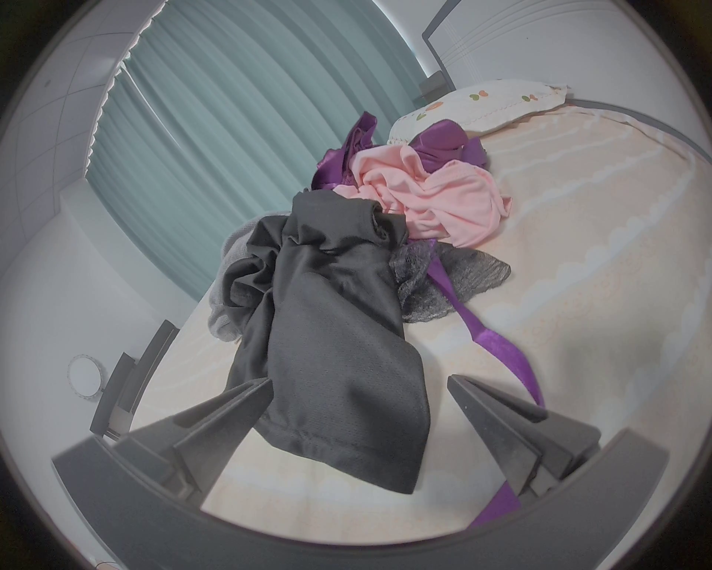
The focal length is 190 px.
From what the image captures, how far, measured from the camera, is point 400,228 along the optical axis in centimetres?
15.9

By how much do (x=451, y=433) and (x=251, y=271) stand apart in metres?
0.273

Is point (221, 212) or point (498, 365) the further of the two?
point (221, 212)

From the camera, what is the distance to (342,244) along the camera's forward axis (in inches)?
6.74

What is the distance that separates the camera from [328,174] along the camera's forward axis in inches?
8.47

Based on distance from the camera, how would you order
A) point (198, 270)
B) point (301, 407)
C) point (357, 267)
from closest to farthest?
point (301, 407) → point (357, 267) → point (198, 270)

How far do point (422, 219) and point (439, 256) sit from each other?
48mm

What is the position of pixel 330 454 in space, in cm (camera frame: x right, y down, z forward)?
(-1.4, 9.6, 8.7)

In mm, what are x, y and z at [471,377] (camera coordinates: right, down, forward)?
(61, 48, 85)

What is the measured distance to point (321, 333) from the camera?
122 mm

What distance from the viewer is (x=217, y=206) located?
1.379 meters

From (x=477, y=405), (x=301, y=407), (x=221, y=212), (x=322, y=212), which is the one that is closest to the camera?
(x=477, y=405)

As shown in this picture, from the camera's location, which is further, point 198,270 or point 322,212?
point 198,270

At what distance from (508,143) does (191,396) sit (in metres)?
0.713

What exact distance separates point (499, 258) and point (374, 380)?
120 millimetres

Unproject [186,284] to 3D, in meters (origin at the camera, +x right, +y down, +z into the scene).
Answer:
(-2.242, -0.014, 2.046)

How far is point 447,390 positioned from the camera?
3.48 inches

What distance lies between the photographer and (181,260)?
1778 mm

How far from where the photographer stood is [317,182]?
23.0 cm

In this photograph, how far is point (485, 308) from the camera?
0.104 metres

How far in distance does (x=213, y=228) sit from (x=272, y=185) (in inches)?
30.36

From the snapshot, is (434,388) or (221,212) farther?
(221,212)

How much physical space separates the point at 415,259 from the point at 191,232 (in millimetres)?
2255
